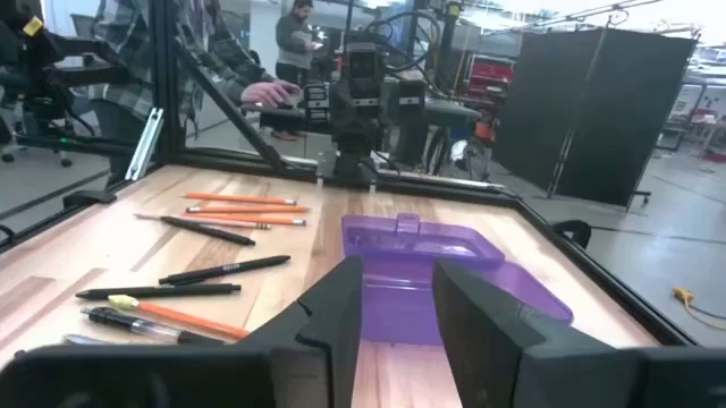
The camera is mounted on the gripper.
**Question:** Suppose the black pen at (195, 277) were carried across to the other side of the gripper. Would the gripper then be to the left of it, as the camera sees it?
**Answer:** yes

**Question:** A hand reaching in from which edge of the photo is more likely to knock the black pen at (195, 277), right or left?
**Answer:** left

